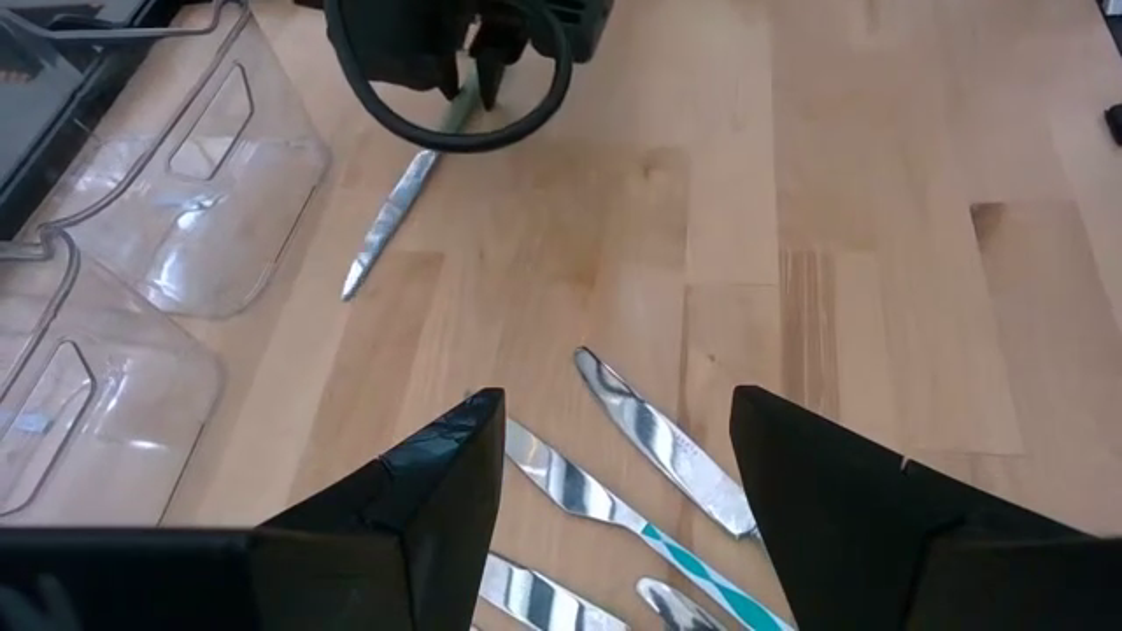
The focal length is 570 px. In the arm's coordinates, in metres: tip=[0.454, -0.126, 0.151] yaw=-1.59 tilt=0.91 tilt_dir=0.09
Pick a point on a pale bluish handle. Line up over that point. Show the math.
Pale bluish handle: pixel (738, 603)
Where the gripper would land: (641, 555)
Error right in the picture ≈ 0.036 m
Error up in the picture ≈ -0.019 m
Picture right, in the arm's axes = (cos(yaw), sin(yaw)) = (cos(-1.59), sin(-1.59)) = (-0.019, -1.000)
Picture up, in the arm's axes = (-sin(yaw), cos(yaw)) = (1.000, -0.019)
Move = error right × picture right + error up × picture up = 0.036 × (-0.019, -1.000) + (-0.019) × (1.000, -0.019) = (-0.020, -0.036) m
New position = tip + move = (0.454, -0.126) + (-0.020, -0.036) = (0.434, -0.162) m
Length of the move = √((-0.020)² + (-0.036)²) = 0.041 m
Lined up before the move (within 0.02 m)? 0.041 ≥ 0.02, so no
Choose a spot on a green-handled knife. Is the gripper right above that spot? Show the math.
Green-handled knife: pixel (579, 493)
Where the gripper would land: (641, 555)
Error right in the picture ≈ -0.027 m
Error up in the picture ≈ 0.026 m
Picture right, in the arm's axes = (cos(yaw), sin(yaw)) = (cos(-1.59), sin(-1.59)) = (-0.019, -1.000)
Picture up, in the arm's axes = (-sin(yaw), cos(yaw)) = (1.000, -0.019)
Move = error right × picture right + error up × picture up = -0.027 × (-0.019, -1.000) + 0.026 × (1.000, -0.019) = (0.027, 0.027) m
New position = tip + move = (0.454, -0.126) + (0.027, 0.027) = (0.481, -0.099) m
Length of the move = √(0.027² + 0.027²) = 0.038 m
Lined up (within 0.02 m)? 0.038 ≥ 0.02, so no
